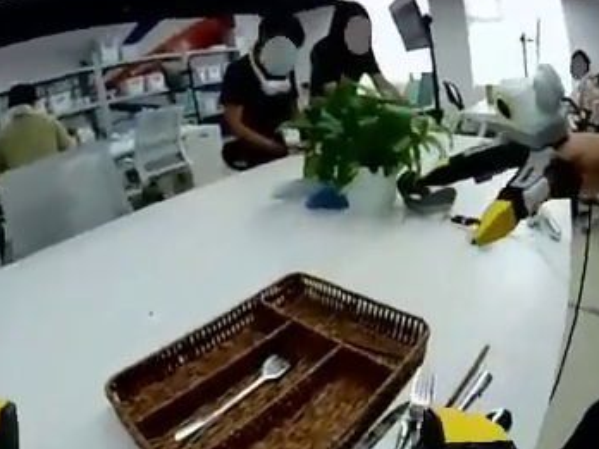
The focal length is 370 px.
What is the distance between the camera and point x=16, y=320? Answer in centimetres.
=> Roughly 55.9 centimetres
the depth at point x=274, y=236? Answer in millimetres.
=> Roughly 853 millimetres
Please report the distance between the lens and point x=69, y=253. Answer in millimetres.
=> Roughly 853 millimetres
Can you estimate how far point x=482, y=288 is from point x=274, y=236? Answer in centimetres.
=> Roughly 48.0 centimetres
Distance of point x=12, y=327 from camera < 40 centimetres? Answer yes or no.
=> No
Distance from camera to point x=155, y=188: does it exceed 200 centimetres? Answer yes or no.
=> Yes
